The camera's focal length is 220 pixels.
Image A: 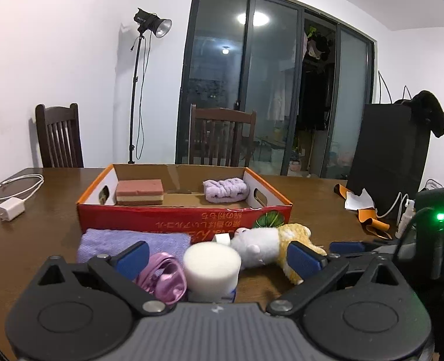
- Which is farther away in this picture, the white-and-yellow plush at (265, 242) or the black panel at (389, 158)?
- The black panel.
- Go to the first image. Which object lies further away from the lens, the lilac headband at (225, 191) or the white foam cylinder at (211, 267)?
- The lilac headband.
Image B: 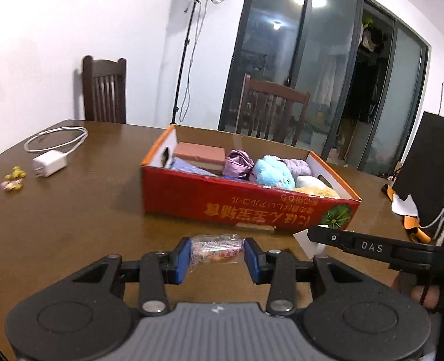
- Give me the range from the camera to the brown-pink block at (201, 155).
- 16.4 inches.
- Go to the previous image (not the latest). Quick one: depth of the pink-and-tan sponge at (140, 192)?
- 16.6 inches.
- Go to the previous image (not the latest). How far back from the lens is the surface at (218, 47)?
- 72.5 inches.
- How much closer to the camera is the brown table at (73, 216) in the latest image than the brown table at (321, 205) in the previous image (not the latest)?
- 11.6 inches.
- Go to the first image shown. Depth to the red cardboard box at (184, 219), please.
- 11.5 inches.
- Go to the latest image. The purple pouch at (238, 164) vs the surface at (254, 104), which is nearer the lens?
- The purple pouch at (238, 164).
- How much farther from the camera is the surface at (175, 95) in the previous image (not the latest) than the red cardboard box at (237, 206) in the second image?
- 60.3 inches.
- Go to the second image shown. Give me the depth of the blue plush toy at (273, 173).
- 14.4 inches.
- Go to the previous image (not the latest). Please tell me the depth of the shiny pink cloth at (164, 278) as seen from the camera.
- 7.1 inches.
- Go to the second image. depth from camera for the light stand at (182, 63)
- 59.1 inches.
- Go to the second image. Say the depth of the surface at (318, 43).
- 65.2 inches.
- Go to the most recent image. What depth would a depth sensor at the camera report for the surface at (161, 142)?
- 13.5 inches.
